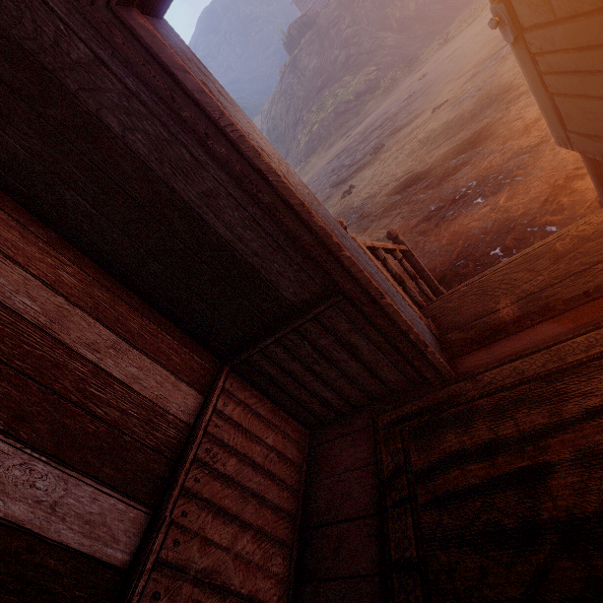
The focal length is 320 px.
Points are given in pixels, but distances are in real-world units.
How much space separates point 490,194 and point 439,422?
413 cm

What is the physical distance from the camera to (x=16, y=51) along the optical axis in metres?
1.21

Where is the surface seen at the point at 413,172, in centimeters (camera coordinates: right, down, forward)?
(261, -301, 736)

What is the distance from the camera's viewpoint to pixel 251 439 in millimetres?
1930

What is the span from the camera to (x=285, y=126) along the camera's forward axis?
32383 mm

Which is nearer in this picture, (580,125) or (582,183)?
(580,125)

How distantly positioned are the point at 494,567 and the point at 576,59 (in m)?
2.54

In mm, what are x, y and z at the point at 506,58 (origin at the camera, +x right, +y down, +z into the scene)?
(5225, -6192, 8022)

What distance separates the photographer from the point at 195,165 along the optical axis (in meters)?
1.38

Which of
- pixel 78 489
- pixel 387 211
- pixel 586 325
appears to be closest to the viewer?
pixel 78 489

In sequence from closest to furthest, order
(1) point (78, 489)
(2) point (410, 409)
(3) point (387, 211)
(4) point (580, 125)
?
(1) point (78, 489)
(2) point (410, 409)
(4) point (580, 125)
(3) point (387, 211)

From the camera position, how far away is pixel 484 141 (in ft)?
19.4

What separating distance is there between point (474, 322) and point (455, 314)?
0.54ft

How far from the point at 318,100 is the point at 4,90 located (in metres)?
31.1

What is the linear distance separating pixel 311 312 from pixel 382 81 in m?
25.5

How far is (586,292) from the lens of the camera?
1.64m

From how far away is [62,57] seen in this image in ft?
3.94

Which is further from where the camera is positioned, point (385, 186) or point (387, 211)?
point (385, 186)

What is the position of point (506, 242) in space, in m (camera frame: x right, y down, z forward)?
(2.36, -0.68, 3.65)

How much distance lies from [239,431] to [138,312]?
36.2 inches

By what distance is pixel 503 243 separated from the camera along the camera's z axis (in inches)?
146

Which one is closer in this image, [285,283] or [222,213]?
[222,213]

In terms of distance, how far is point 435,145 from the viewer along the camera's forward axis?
7.63 meters
